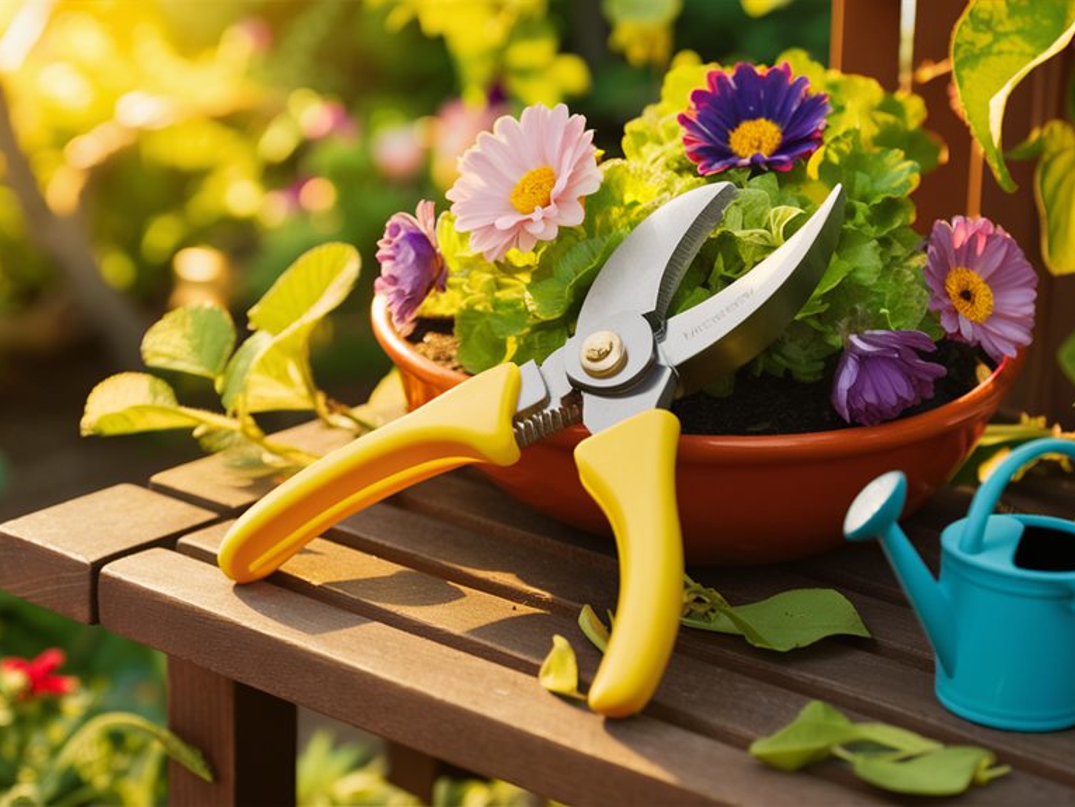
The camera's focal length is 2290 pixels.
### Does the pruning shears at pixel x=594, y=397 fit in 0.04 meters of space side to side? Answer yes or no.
no

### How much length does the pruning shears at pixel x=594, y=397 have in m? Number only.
0.220

